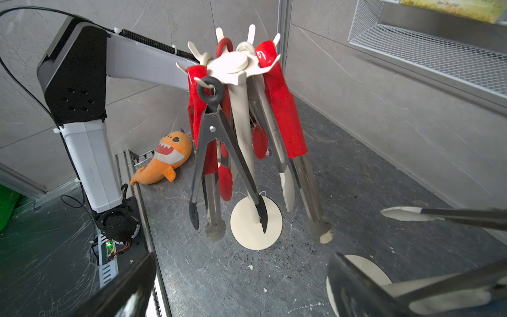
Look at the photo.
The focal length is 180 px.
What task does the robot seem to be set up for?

It seems to be taking tongs from, or hanging them on, a stand.

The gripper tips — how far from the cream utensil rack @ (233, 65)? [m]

0.149 m

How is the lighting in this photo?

Bright and fairly even

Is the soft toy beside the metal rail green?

No, the soft toy is orange.

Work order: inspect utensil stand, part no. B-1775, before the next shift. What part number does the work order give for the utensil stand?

B-1775

